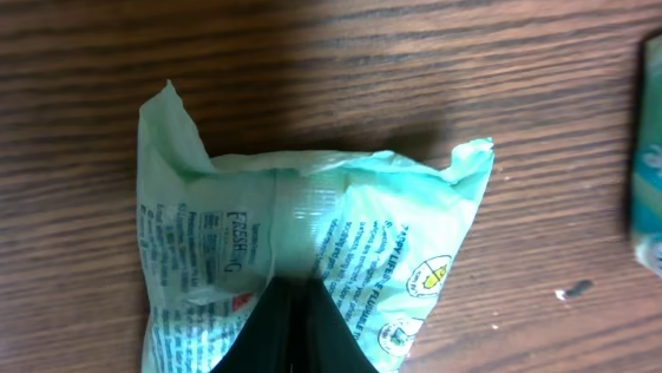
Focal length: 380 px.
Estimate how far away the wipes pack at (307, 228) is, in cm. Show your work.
True span ~ 7.7 cm
Opposite edges: (137, 228), (469, 228)
Apparent span = 469 - 137 = 332 px
Depth = focal length * true span / apparent span = 380 * 7.7 / 332 = 8.8 cm
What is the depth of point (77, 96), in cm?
8.7
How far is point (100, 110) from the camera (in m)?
0.09
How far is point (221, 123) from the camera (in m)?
0.09
